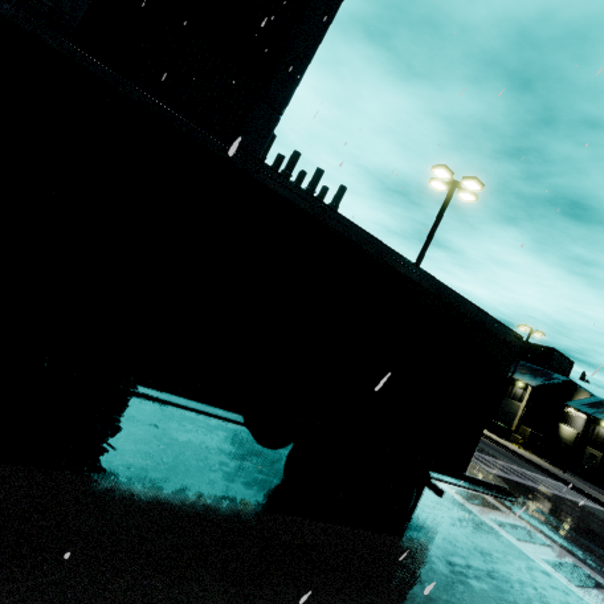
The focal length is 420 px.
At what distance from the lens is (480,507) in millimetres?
11660

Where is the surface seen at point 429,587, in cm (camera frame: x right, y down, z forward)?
(75, 164, 259)

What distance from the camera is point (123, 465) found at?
5.46 meters

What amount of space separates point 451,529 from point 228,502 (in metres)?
5.43

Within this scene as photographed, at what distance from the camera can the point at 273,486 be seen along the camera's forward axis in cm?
687

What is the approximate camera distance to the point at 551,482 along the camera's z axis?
25.2m

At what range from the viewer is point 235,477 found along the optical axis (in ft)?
21.5

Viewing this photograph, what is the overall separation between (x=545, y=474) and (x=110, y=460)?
3012 cm

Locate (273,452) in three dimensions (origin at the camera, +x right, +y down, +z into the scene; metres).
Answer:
(-0.52, 2.79, 8.31)

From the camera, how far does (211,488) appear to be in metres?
5.94

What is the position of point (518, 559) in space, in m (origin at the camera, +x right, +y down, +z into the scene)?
(4.50, 5.28, 9.08)

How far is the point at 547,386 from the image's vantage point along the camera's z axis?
43.8m

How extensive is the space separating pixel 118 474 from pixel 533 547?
395 inches

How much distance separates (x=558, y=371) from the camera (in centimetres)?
4346

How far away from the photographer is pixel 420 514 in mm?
8875
